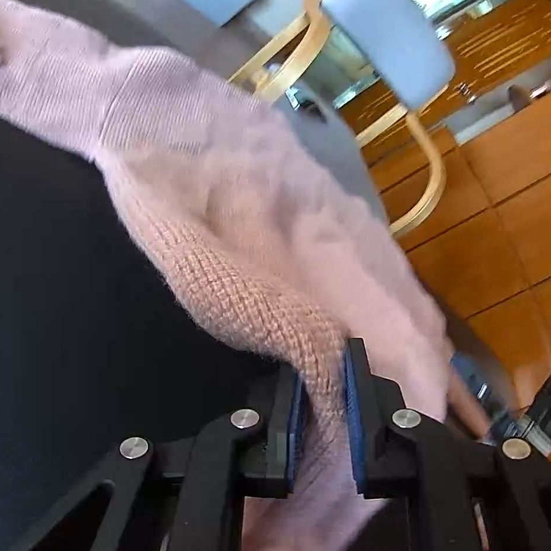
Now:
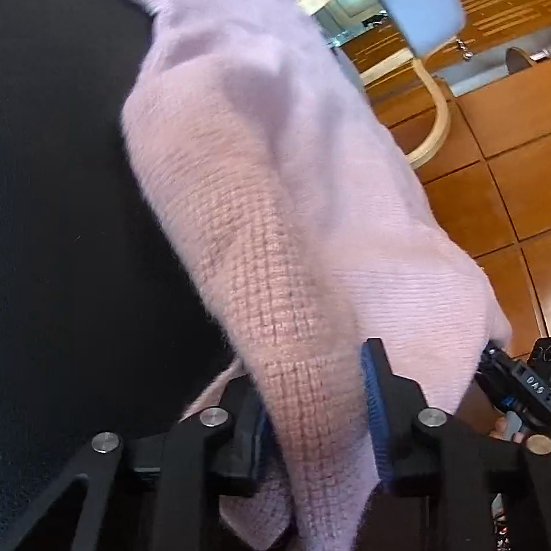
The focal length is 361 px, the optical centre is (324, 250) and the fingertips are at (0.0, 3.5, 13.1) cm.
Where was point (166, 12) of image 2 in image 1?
[102, 155]
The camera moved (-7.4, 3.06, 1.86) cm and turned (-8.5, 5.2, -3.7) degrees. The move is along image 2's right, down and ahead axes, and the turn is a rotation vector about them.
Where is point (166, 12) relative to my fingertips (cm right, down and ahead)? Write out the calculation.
Match in image 1: (102, 155)
Lens distortion: too large to triangulate
Depth by eye ≈ 15.6 cm
Right of the camera ≈ -8.9 cm
Down from the camera ≈ -13.4 cm
From the fingertips = (right, down, depth) - fingertips = (-8.9, -13.4, 15.6) - (0.0, 3.5, 13.1) = (-8.9, -16.9, 2.5) cm
Between the fingers? no
